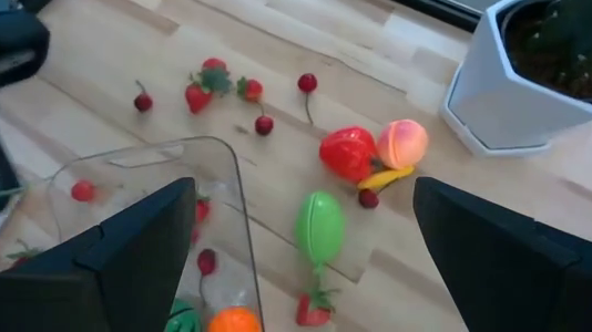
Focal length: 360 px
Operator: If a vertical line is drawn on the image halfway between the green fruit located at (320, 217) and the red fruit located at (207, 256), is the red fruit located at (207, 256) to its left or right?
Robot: Left
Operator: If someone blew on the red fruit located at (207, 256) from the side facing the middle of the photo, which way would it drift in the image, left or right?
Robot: Left
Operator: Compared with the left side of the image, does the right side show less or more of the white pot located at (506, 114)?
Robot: More
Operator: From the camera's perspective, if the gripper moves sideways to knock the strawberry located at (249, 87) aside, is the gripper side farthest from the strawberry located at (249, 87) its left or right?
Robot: Right
